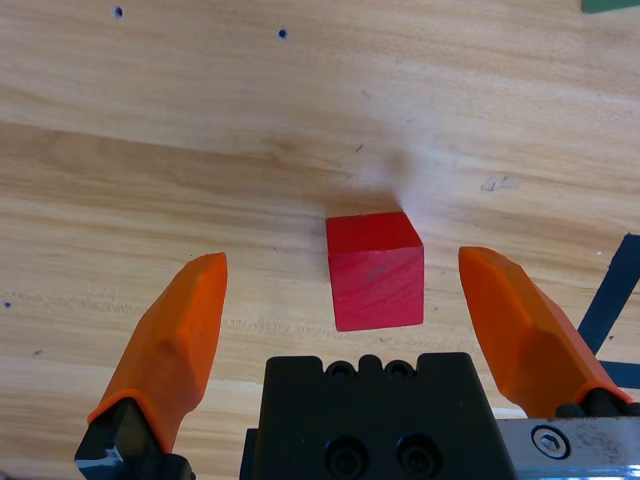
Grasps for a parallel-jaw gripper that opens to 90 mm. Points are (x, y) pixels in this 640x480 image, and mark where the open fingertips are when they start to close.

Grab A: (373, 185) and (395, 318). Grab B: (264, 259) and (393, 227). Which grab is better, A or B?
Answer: A

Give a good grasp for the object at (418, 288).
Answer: [[306, 265], [431, 253]]

